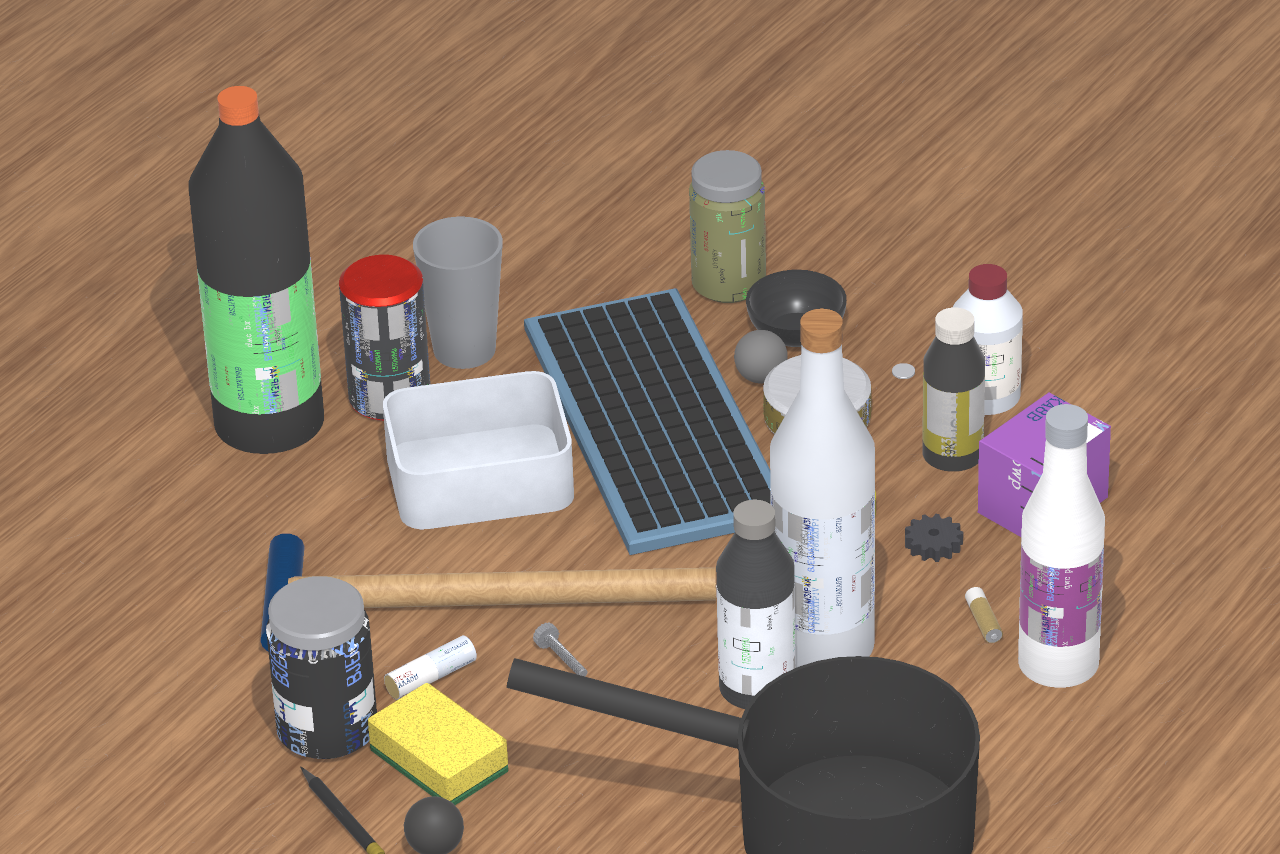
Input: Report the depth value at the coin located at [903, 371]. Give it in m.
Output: 3.82
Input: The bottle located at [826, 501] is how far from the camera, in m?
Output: 3.43
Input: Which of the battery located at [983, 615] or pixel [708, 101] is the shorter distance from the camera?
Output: battery located at [983, 615]
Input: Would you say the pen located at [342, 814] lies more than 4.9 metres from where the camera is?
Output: No.
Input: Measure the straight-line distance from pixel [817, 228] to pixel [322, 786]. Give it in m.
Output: 0.78
